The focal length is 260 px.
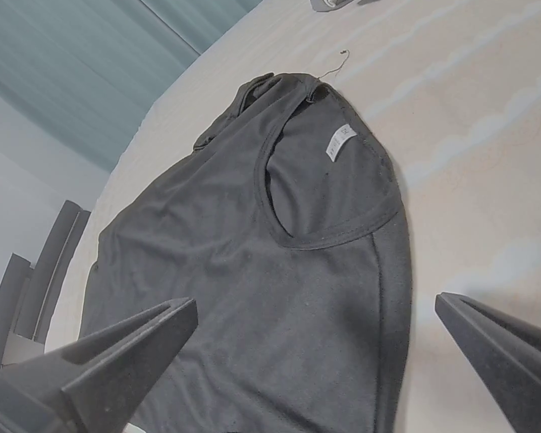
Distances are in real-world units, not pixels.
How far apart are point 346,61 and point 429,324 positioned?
267mm

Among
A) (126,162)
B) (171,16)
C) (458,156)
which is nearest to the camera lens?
(458,156)

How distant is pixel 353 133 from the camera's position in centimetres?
19.6

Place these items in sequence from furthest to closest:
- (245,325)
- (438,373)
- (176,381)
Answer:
1. (176,381)
2. (245,325)
3. (438,373)

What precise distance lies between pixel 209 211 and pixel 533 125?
0.296m

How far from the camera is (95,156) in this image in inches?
92.41

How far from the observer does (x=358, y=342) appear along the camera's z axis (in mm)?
130

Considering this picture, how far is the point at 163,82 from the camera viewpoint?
1686 millimetres

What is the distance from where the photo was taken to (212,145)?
1.185ft

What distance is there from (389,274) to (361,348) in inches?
1.65

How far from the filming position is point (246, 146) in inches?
11.50

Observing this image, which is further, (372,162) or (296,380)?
(372,162)

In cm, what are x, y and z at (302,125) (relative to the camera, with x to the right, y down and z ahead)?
(3.0, -8.8, 24.3)

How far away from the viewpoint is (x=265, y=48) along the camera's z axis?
0.477m

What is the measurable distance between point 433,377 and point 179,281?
0.244 metres

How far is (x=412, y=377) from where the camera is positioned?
10.6 cm

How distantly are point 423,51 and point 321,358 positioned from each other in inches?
9.90

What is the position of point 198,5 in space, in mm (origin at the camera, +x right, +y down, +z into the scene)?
(-475, -1217, 1234)

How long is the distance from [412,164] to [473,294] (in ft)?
0.290

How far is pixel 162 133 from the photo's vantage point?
736 mm

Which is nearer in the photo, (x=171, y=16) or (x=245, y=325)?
(x=245, y=325)

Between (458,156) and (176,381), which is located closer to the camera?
(458,156)

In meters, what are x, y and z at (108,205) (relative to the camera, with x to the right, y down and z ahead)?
(-0.552, -0.020, 0.832)
